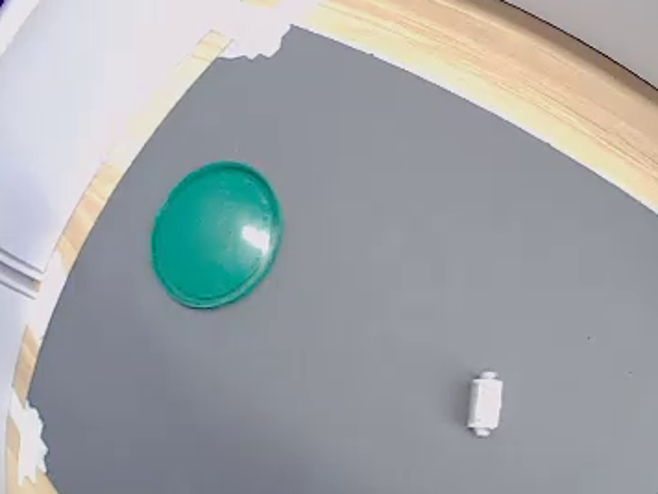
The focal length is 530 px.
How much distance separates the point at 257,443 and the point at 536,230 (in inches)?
7.43

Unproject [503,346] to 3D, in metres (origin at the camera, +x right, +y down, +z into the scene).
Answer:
(0.087, 0.050, 0.251)

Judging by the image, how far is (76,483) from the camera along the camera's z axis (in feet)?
0.86

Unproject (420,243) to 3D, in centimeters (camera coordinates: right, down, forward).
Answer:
(4.8, -0.2, 27.4)

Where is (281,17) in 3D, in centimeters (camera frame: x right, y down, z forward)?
(-4.5, -17.0, 34.4)

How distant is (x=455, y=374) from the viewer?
0.822 ft

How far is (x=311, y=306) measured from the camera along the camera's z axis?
0.27 meters

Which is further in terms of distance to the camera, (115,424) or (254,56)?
(254,56)

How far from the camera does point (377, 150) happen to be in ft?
0.97

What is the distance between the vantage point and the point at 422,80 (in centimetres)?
30.7

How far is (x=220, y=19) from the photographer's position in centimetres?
35.5

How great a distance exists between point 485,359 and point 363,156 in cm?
13.0

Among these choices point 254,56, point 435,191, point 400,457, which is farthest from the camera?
point 254,56

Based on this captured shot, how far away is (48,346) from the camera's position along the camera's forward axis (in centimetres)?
29.7

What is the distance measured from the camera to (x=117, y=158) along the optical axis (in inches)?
12.98

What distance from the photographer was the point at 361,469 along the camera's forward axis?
0.798 ft

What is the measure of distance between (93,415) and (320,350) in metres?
0.17

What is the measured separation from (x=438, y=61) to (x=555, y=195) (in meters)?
0.11

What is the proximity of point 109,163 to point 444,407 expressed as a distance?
0.28m

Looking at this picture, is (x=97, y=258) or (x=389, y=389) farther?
(x=97, y=258)

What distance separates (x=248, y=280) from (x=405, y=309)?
8.5cm

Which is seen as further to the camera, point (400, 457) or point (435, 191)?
point (435, 191)

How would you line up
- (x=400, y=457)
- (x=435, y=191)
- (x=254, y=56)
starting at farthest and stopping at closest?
(x=254, y=56) → (x=435, y=191) → (x=400, y=457)
